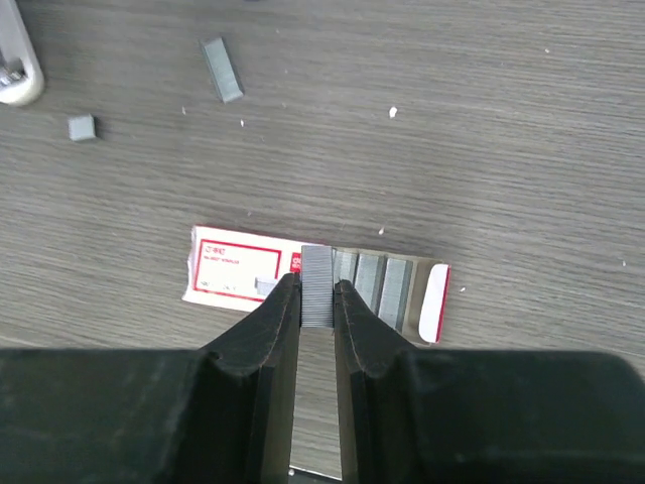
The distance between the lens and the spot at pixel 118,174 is 0.220 m.
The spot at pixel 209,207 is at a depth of 0.213 m.
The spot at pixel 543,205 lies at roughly 0.192 m from the camera.
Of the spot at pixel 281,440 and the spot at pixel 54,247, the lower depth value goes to the spot at pixel 281,440.
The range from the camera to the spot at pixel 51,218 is 0.224 m.
